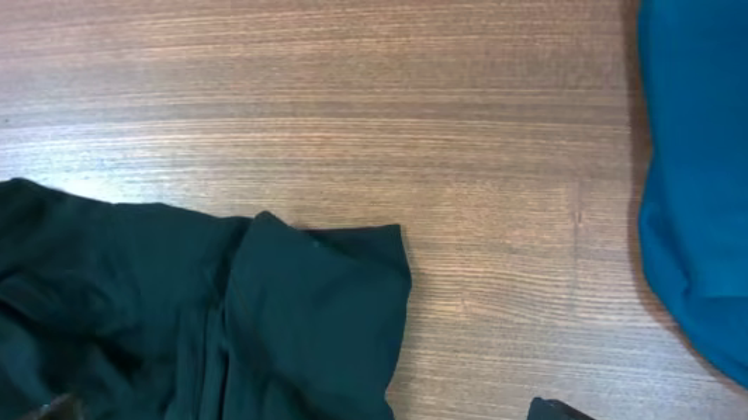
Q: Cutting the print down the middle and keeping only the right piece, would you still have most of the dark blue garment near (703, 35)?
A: Yes.
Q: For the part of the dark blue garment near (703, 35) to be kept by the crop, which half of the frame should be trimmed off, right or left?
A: Left.
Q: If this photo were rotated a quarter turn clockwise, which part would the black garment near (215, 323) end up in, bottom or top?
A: Top.
